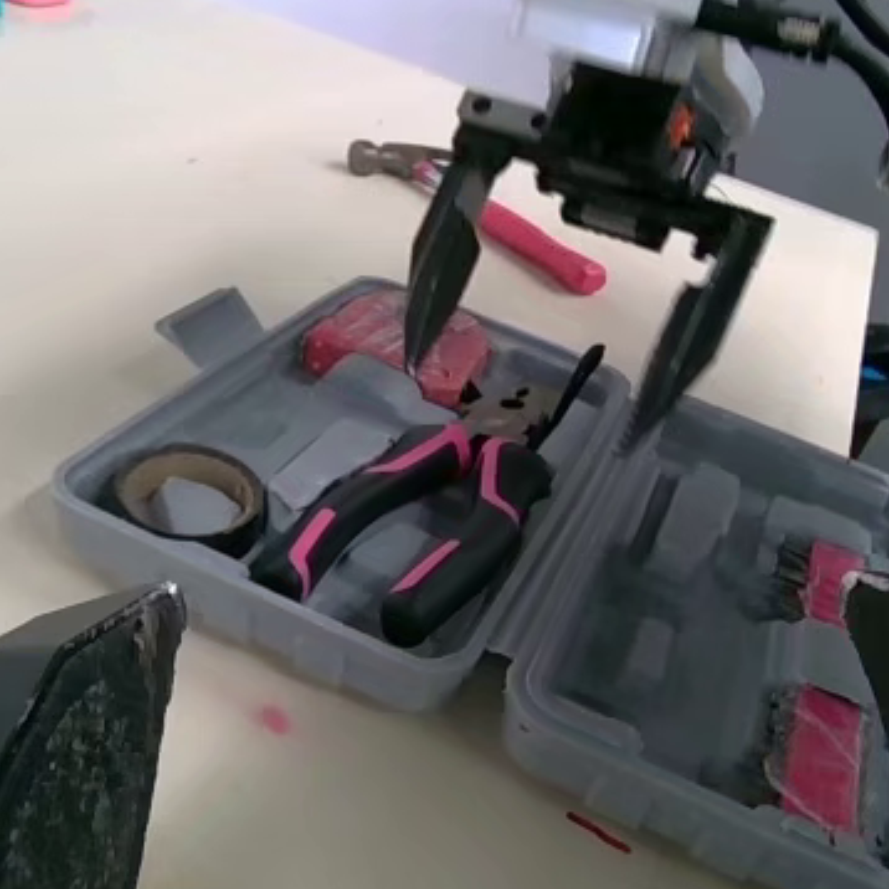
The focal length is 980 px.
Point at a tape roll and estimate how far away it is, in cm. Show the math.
Location: (182, 463)
Edge pixels: (118, 473), (263, 514)
Apparent size = sqrt((263 - 118)**2 + (514 - 473)**2) = 151 px
Actual size ~ 4.0 cm
Distance from the camera = focal length * actual size / apparent size = 980 * 4.0 / 151 = 26.0 cm
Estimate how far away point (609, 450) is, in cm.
33.4
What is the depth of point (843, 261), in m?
0.646
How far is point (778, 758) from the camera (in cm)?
22.9
